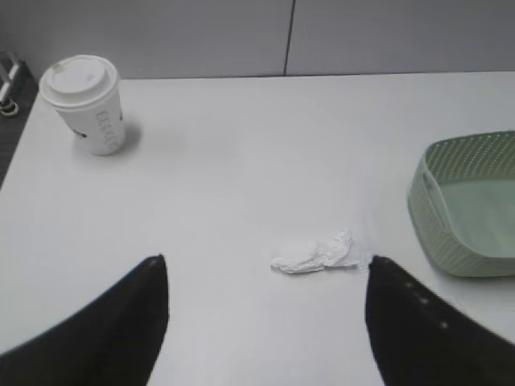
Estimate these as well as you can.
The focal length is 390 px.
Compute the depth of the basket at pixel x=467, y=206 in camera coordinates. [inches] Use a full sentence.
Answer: From the lens, the basket at pixel x=467, y=206 is about 20.3 in away.
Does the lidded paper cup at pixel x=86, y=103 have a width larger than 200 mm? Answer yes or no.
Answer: no
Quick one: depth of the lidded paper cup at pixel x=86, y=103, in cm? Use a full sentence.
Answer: In this image, the depth of the lidded paper cup at pixel x=86, y=103 is roughly 44.7 cm.
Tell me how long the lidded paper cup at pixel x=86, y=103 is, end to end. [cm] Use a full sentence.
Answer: The physical length of the lidded paper cup at pixel x=86, y=103 comes to roughly 12.5 cm.
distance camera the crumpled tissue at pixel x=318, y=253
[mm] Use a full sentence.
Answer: The camera is separated from the crumpled tissue at pixel x=318, y=253 by 464 mm.
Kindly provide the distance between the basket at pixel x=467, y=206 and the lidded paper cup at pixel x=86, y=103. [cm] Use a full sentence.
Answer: In the real scene, the basket at pixel x=467, y=206 and the lidded paper cup at pixel x=86, y=103 are separated by 48.3 cm, point to point.
